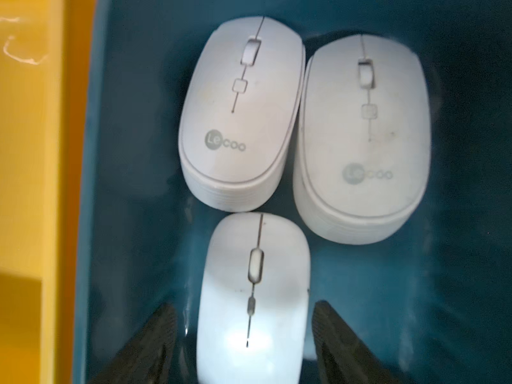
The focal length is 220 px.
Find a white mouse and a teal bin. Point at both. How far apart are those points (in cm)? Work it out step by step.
White mouse: at (254, 295), depth ≈ 10.7 cm
Teal bin: at (442, 295), depth ≈ 10.8 cm
Offset across the image ≈ 9.4 cm
Depth offset = 10.8 - 10.7 = 0.1 cm
Total distance = √(offset across the image² + depth offset²) = √(9.4² + 0.1²) = 9.4 cm
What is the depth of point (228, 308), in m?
0.110
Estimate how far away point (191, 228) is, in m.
0.136
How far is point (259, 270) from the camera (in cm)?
10.8
